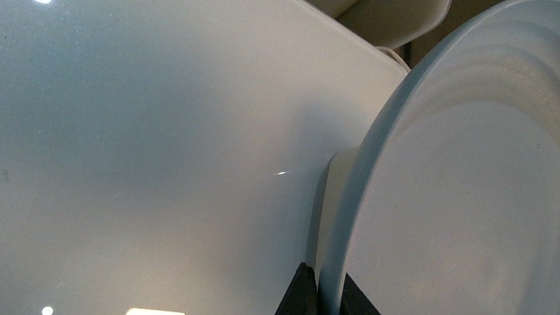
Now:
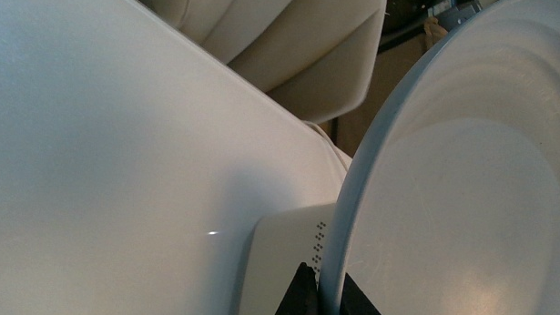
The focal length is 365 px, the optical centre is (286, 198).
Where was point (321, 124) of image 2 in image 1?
[397, 48]
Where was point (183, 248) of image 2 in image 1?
[259, 187]
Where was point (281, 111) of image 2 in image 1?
[352, 37]
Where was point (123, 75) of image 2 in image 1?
[187, 11]
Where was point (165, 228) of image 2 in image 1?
[240, 168]
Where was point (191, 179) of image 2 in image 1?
[263, 117]
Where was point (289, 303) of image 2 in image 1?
on the gripper
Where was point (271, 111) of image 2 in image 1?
[341, 38]
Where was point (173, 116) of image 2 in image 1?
[240, 52]
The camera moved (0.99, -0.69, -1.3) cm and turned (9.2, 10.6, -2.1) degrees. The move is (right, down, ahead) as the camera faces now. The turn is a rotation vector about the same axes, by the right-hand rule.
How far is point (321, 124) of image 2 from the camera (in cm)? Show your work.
Same point in image 1: (397, 48)
Lens distortion: small
Corrected for the turn = (397, 48) rotated by (-9.2, -10.6, 2.1) degrees = (327, 120)
Disparity in x = 327 - 321 = 6 px, too small to triangulate
Depth: about 79.1 cm
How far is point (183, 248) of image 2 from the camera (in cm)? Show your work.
Same point in image 1: (259, 187)
Lens distortion: small
Corrected for the turn = (259, 187) rotated by (-9.2, -10.6, 2.1) degrees = (188, 244)
Disparity in x = 188 - 183 = 5 px, too small to triangulate
Depth: about 44.0 cm
